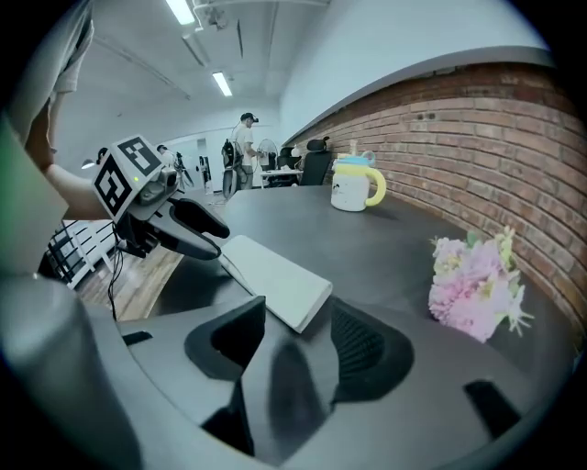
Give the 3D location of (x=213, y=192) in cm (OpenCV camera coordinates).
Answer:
(-281.1, -139.6, 427.0)

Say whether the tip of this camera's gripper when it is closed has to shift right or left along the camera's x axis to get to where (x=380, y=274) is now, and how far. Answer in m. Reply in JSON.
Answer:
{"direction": "right", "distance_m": 0.131}

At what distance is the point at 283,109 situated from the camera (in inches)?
110.96

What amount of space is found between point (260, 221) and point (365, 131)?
1.084 meters

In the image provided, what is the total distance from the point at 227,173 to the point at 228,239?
1.958m

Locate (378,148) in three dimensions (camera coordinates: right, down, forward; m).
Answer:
(0.567, -0.577, 0.776)

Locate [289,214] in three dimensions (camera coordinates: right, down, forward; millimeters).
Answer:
(-16, -53, 395)

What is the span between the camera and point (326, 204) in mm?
479

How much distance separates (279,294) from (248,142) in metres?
2.051

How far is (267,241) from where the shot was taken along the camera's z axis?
0.875 feet

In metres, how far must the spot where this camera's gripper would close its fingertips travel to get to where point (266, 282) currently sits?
0.045

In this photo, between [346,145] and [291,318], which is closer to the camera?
[291,318]

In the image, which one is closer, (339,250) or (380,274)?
(380,274)

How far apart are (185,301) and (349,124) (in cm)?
148.2

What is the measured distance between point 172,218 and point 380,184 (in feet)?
1.448

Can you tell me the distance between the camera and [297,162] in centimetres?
203.5

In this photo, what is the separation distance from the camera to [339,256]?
223mm

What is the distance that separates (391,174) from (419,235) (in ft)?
2.140

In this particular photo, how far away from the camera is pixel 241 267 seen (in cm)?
16.5

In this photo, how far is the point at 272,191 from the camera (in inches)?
27.29

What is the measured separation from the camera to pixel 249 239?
212 mm

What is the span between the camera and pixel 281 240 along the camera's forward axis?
0.885 feet

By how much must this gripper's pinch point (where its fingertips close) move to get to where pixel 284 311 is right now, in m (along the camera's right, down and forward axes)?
(-0.003, 0.021, 0.013)

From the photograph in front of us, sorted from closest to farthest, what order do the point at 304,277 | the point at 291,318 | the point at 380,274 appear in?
the point at 291,318 → the point at 304,277 → the point at 380,274

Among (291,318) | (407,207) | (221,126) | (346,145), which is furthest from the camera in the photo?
(221,126)

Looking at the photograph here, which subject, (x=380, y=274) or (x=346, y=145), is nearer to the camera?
(x=380, y=274)

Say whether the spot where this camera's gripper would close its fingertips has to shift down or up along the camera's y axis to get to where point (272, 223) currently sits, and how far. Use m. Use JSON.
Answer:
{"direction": "up", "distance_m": 0.077}
